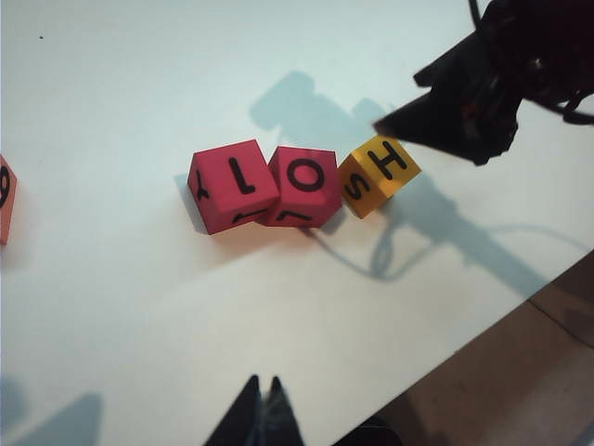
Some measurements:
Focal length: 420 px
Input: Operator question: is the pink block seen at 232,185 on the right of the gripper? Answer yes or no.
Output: No.
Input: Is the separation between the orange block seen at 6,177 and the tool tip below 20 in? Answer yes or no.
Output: Yes.
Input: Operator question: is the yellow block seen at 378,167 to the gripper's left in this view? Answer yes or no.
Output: No.
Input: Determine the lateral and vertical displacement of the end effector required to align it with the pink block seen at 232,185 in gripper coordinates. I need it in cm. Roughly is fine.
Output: The alignment correction needed for the pink block seen at 232,185 in the tool frame is 4 cm left and 4 cm down.
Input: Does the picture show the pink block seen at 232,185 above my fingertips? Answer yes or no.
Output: Yes.
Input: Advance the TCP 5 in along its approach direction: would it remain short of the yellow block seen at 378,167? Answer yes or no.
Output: Yes.
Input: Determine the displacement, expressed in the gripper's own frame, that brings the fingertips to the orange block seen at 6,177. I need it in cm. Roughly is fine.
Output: Using the gripper's own axes, the move from the fingertips to the orange block seen at 6,177 is 19 cm left, 3 cm down and 20 cm forward.
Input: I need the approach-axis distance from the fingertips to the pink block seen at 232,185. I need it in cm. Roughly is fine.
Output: The remaining forward travel before the fingers are even with the pink block seen at 232,185 is 21 cm.
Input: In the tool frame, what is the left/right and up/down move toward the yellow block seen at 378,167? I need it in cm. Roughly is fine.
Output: To center the yellow block seen at 378,167 on the tool axis, the gripper moves 6 cm right and 4 cm down.
